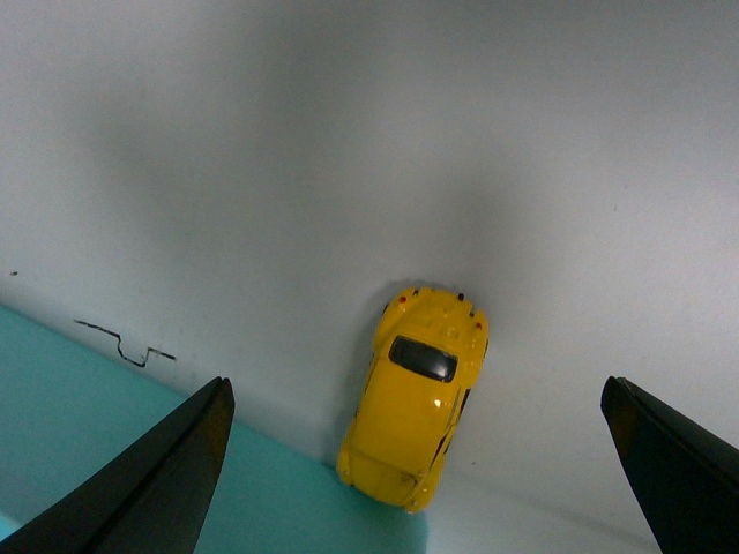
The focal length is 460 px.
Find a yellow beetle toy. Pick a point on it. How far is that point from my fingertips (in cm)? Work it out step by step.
Where the fingertips would meet: at (409, 380), depth ≈ 10.2 cm
Yellow beetle toy: at (418, 396), depth ≈ 16.8 cm
Forward = object depth − fingertip depth = 16.8 − 10.2 = 6.6 cm
Right of the fingertips ≈ 0.9 cm
Down from the fingertips ≈ 2.0 cm
Distance = √(forward² + right² + down²) = √(6.6² + 0.9² + 2.0²) = 7.0 cm
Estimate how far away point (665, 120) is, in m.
0.158
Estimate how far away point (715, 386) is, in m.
0.173
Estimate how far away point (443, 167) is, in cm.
18.3
